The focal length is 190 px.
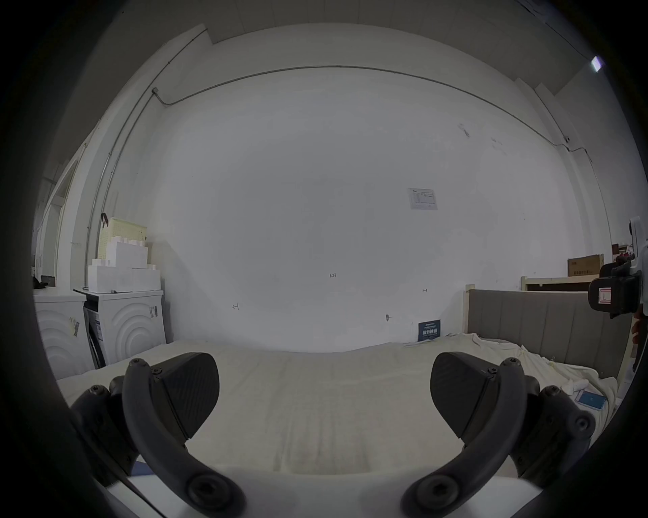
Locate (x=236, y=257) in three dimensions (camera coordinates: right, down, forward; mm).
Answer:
(-585, -11, 1185)

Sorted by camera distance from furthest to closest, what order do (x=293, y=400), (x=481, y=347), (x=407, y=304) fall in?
(x=407, y=304)
(x=481, y=347)
(x=293, y=400)

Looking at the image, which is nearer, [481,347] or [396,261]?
[481,347]

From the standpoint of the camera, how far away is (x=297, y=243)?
1188 mm

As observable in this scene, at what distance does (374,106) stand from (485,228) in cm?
141.9

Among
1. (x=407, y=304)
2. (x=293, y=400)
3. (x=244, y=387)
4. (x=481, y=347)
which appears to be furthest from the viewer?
(x=407, y=304)

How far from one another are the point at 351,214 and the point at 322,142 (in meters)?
0.619

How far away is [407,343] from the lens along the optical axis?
3.465 ft

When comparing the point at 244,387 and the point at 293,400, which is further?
the point at 244,387

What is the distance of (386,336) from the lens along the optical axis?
112.8 cm

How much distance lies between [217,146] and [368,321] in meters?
1.794

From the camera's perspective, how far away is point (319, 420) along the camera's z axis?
0.443 metres

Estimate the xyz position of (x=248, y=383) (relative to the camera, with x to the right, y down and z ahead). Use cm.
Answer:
(-31.3, 51.0, 64.0)

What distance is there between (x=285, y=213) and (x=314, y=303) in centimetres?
60.2

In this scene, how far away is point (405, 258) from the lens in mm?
1177

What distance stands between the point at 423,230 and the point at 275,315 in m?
1.127

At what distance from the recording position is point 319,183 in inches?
48.22

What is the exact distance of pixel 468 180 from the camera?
123.2 centimetres

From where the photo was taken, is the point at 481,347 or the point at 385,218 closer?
the point at 481,347

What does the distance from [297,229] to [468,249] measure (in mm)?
1261

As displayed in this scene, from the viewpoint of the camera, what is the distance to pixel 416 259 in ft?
3.856

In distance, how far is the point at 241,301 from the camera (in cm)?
115.8

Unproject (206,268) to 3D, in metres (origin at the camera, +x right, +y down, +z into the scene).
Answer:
(-0.832, 0.064, 1.182)
